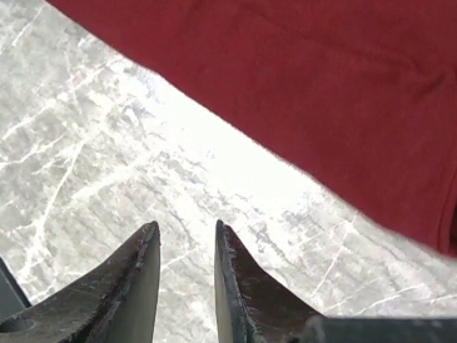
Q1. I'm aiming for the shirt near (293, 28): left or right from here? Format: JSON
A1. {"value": "right"}

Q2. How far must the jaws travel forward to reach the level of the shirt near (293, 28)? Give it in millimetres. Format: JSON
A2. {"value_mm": 165}

